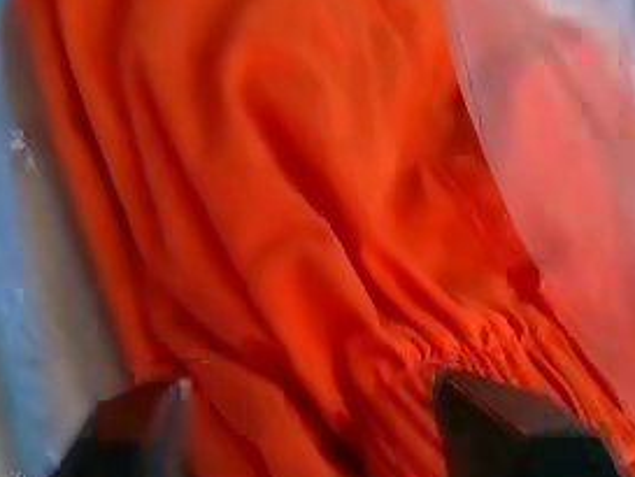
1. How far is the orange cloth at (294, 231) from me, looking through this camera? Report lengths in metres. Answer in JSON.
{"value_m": 0.132}
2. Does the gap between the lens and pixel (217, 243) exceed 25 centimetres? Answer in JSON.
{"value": false}
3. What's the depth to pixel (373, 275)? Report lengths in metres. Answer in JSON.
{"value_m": 0.138}
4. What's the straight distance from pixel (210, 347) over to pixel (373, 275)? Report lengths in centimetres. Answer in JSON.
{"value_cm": 2.7}
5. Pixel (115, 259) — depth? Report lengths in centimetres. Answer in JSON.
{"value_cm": 12.8}
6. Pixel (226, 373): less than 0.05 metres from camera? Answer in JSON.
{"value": false}
